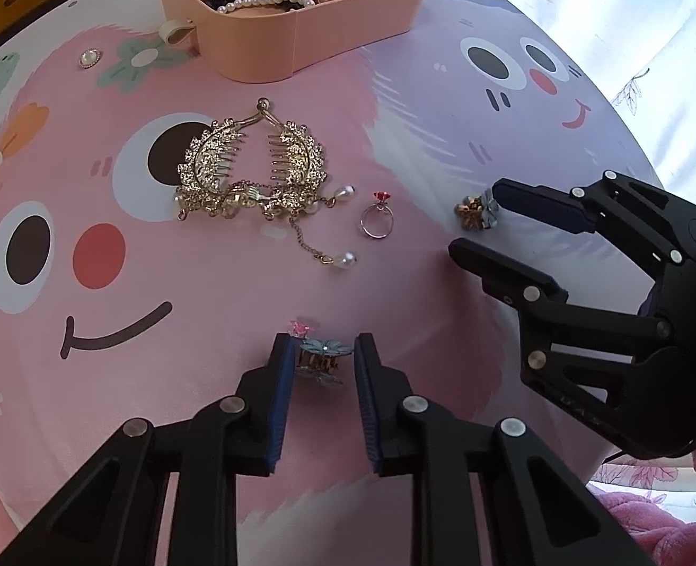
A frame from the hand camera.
> Estimate depth: point 587,373.
Close to 0.090 meters.
> Work out how far point 88,231 is from point 342,294.
Estimated: 0.135 meters.
> So how far away from us is point 577,277 in this picture?
Depth: 0.175 meters.
> Could you figure out which of point 88,231 and point 186,128 is farther away?
I think point 186,128.
